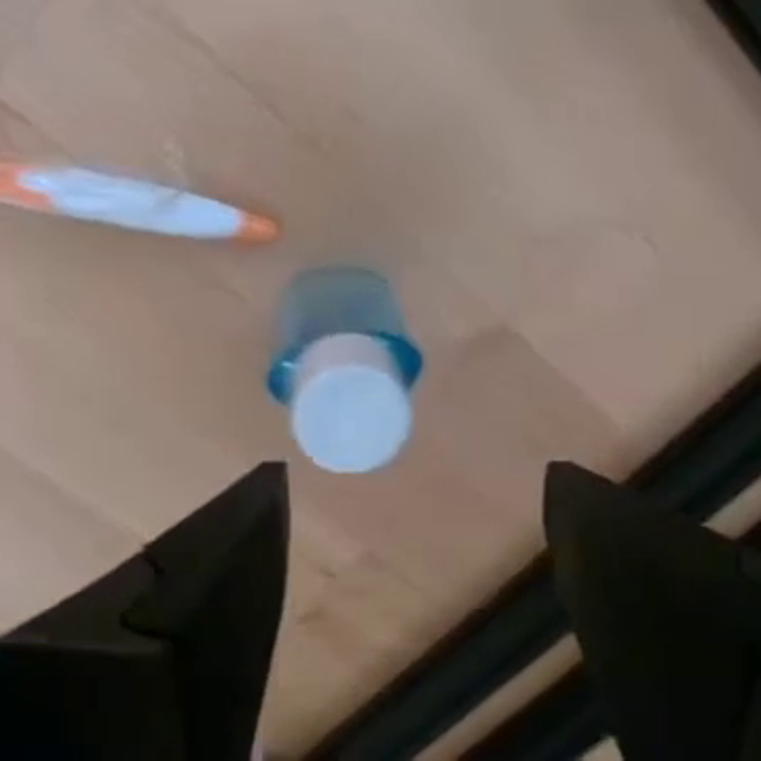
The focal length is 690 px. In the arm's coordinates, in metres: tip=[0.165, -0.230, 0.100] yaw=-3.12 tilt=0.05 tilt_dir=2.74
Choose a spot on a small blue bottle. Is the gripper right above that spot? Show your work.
Small blue bottle: pixel (347, 366)
Going straight down, the gripper lands at: (410, 427)
Offset right in the picture: about -0.012 m
Offset up in the picture: about 0.012 m
Picture right, in the arm's axes = (cos(yaw), sin(yaw)) = (cos(-3.12), sin(-3.12)) = (-1.000, -0.022)
Picture up, in the arm's axes = (-sin(yaw), cos(yaw)) = (0.022, -1.000)
Move = offset right * picture right + offset up * picture up = -0.012 * (-1.000, -0.022) + 0.012 * (0.022, -1.000) = (0.012, -0.012) m
New position = tip + move = (0.165, -0.230) + (0.012, -0.012) = (0.177, -0.242) m
Length of the move = sqrt(0.012^2 + (-0.012)^2) = 0.017 m
Lined up (within 0.02 m)? 0.017 < 0.02, so yes
